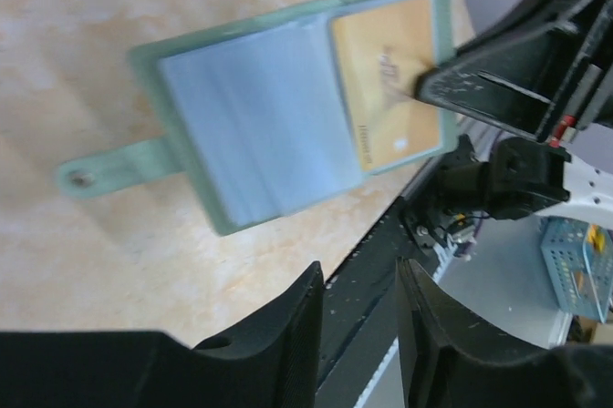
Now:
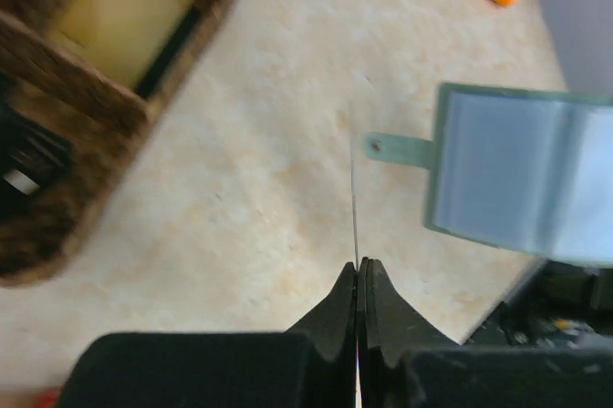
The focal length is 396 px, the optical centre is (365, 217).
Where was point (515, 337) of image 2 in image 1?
[417, 231]
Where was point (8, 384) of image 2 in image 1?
out of view
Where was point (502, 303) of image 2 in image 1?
[398, 199]
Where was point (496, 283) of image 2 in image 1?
[394, 177]
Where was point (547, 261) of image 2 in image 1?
[445, 156]
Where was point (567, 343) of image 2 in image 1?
[467, 237]
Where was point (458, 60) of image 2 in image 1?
out of view
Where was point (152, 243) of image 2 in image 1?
out of view
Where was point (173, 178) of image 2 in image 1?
out of view
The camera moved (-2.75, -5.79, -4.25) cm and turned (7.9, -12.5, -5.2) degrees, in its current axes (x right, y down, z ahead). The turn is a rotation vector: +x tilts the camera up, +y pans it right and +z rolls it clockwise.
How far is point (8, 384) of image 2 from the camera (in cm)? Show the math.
Same point in image 1: out of view, so can't triangulate
Estimated depth ≈ 22.8 cm
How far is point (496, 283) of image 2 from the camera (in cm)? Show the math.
Same point in image 1: (394, 177)
Lens distortion: small
Corrected for the turn = (394, 177) rotated by (-7.9, 12.5, 5.2) degrees = (485, 238)
Parallax in y = 238 − 283 = -45 px
Pixels from centre = 238 − 217 = 21 px
Depth = (focal length × move down − pixels from centre × move ahead) ÷ parallax = (396 × (-5.79) − 21 × (-4.25)) ÷ (-45) = (-2292.84 − (-89.25)) ÷ (-45) = -2203.59 ÷ (-45) = 49.0 cm
